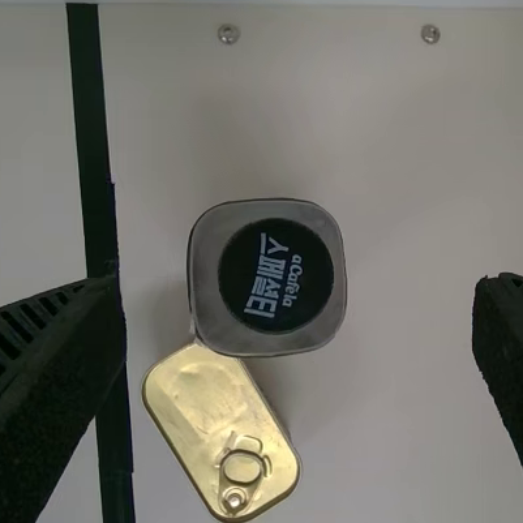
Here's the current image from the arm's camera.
the gold-topped tin size along longest axis: 0.10 m
the gold-topped tin width: 0.05 m
